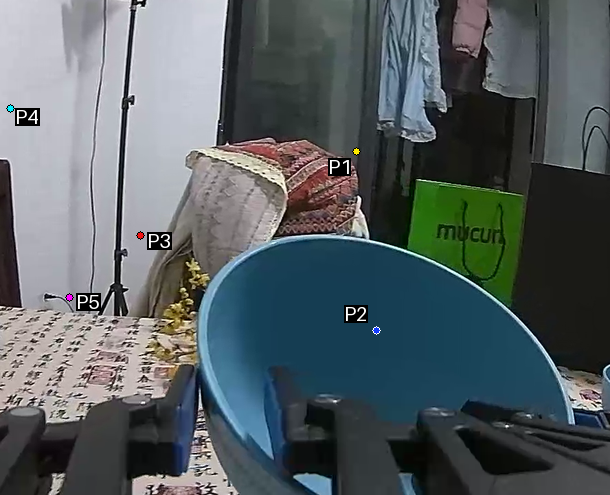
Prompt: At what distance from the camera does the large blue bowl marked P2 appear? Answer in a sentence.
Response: It's 0.8 ft away.

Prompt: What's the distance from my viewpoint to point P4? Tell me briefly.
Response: 4.1 ft from the camera.

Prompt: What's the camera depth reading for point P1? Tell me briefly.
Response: Around 7.7 ft.

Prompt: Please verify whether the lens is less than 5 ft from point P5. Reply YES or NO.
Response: NO

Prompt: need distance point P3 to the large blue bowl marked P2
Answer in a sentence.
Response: It comes to 6.1 ft.

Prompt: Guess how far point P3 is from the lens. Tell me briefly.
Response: 6.5 ft.

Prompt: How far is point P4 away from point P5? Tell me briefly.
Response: Close to 3.1 ft.

